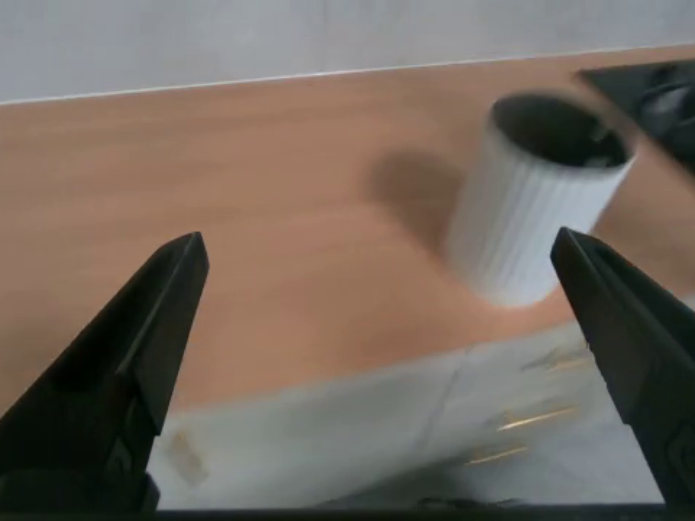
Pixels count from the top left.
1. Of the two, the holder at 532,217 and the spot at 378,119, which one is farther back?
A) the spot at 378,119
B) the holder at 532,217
A
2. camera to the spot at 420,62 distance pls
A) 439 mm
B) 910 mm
B
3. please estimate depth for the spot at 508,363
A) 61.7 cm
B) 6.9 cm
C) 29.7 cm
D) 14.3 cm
A
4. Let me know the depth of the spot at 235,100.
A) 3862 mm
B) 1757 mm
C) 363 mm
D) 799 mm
D
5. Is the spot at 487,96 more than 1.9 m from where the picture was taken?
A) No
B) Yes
A
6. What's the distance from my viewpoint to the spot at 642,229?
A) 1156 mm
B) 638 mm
B
